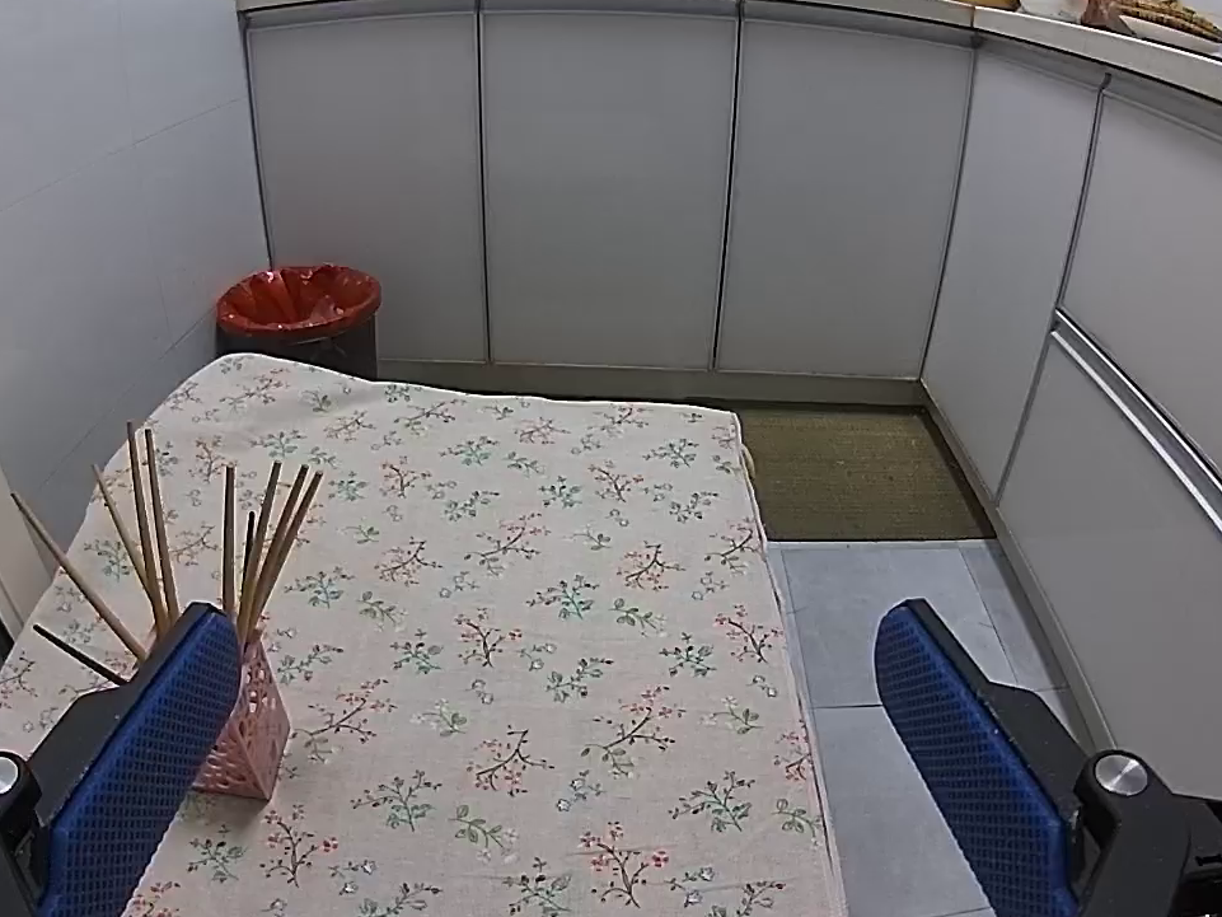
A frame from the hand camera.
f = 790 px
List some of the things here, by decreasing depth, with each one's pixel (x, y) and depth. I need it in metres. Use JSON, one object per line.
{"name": "green floor mat", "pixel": [819, 473], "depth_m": 1.246}
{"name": "trash can", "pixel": [323, 316], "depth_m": 1.202}

